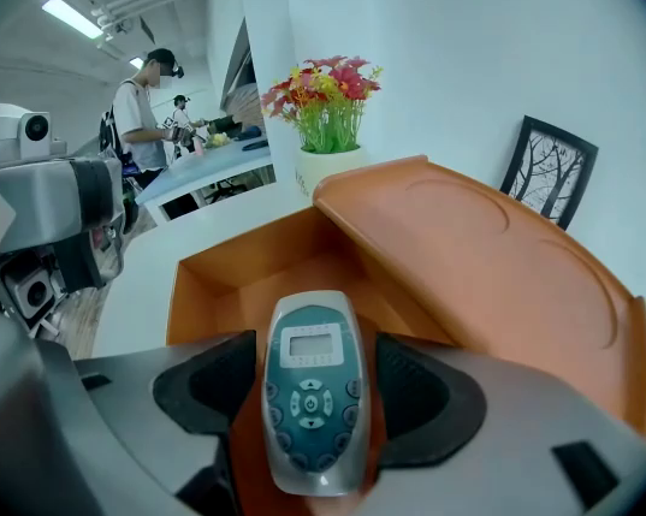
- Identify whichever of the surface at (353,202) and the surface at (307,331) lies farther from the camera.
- the surface at (353,202)
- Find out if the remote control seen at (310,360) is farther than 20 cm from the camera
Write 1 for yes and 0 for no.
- 0
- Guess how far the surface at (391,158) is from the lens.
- 39.2 cm
